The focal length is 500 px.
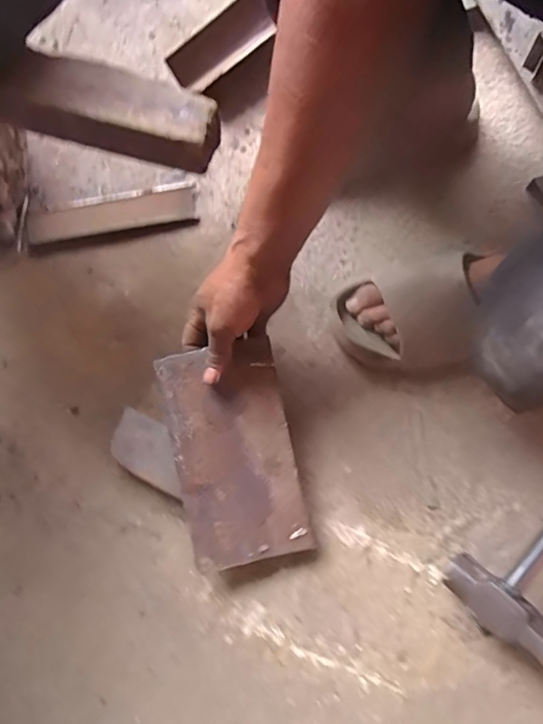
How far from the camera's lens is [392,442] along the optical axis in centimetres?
53.4

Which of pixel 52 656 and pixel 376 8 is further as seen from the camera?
pixel 52 656

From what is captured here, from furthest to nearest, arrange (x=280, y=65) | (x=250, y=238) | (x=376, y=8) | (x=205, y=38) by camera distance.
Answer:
(x=205, y=38) > (x=250, y=238) > (x=280, y=65) > (x=376, y=8)

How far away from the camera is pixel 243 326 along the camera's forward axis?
0.444 metres

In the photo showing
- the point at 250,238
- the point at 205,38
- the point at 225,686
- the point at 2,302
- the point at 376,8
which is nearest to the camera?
the point at 376,8

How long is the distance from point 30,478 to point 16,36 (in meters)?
0.419

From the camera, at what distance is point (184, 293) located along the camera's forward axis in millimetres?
583

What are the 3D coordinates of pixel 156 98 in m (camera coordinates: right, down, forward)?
(-0.100, -0.230, 0.432)

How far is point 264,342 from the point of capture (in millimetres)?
490

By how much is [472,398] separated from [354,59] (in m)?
0.357

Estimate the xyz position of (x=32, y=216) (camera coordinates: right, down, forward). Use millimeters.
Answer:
(-292, -178, 606)

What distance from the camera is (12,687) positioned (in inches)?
19.23

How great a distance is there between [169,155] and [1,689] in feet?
1.761

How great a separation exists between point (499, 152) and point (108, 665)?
0.725m

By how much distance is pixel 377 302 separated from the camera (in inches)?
21.11

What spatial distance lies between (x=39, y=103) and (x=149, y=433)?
1.039ft

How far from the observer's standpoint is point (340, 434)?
0.541 m

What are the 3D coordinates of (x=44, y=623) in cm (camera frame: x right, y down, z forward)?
(-23.0, 26.5, 50.2)

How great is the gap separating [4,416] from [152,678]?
31.2 centimetres

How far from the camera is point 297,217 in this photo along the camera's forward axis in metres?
0.413

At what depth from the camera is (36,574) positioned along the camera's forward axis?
1.682 ft

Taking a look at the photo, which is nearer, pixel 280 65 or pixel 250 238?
pixel 280 65
